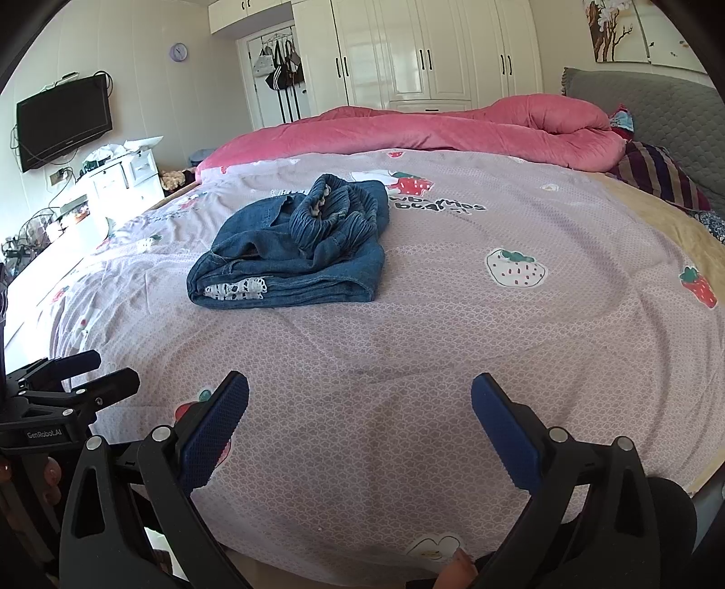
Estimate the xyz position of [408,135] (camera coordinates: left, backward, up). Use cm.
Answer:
(-13.4, -64.9, 43.9)

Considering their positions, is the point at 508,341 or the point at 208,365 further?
the point at 208,365

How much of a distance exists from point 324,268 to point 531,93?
3.041m

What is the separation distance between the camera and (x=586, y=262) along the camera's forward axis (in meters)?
0.199

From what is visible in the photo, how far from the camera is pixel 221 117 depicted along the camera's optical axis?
229.2 cm

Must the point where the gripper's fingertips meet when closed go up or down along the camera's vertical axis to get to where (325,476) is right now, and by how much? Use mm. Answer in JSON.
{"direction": "down", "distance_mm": 52}

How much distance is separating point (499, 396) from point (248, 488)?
0.430 ft

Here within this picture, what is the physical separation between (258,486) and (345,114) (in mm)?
1681

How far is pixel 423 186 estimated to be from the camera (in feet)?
1.354

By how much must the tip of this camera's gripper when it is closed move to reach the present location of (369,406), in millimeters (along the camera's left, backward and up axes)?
(-4, -10, -20)

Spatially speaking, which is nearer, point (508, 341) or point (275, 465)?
point (275, 465)

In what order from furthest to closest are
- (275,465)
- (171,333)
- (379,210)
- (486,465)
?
(379,210) → (171,333) → (275,465) → (486,465)

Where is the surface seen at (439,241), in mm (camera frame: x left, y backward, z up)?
(-80, -266, 57)

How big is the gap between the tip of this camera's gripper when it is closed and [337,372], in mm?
34

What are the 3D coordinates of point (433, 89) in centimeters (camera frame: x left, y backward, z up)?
(-70.0, -201.1, 197.6)

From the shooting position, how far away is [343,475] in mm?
116

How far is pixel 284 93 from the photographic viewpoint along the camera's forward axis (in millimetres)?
2619

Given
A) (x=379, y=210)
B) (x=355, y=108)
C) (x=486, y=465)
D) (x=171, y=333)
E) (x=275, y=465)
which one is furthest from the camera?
(x=355, y=108)

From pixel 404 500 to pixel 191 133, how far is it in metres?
2.961

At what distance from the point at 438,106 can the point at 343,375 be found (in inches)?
111.09

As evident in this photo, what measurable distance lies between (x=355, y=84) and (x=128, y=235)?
8.259 feet

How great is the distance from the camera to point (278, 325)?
201 millimetres

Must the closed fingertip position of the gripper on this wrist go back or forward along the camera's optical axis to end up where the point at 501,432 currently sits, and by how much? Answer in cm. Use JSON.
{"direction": "back", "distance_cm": 5.2}

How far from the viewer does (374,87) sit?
208.9 cm

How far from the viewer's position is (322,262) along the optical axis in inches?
8.82

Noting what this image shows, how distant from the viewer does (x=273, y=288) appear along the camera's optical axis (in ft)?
0.707

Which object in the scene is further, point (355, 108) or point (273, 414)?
point (355, 108)
